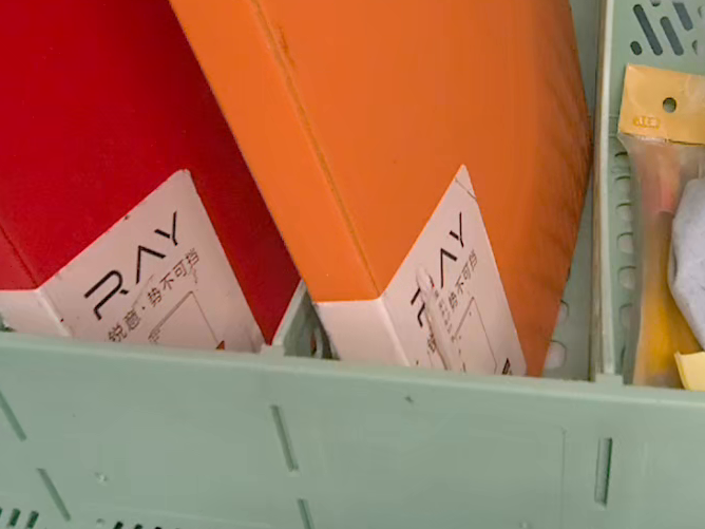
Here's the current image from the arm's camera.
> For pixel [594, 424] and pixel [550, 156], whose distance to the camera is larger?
pixel [550, 156]
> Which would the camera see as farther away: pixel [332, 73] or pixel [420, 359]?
pixel [420, 359]
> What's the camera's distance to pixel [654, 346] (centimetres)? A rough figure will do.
25
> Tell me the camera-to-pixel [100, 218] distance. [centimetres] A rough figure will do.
21
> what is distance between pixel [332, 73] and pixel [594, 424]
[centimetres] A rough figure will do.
9
